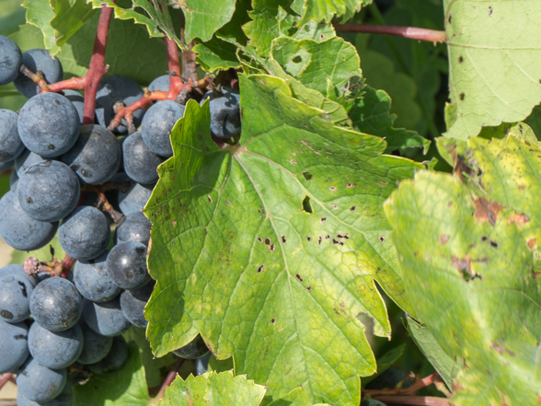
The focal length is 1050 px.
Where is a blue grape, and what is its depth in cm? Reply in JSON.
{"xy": [48, 125], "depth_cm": 26.3}
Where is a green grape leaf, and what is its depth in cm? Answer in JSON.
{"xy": [275, 245], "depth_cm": 26.9}
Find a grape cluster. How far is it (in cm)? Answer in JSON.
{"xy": [71, 211], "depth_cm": 27.5}
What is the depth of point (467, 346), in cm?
22.6
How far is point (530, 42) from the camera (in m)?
0.27
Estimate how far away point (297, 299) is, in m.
0.27
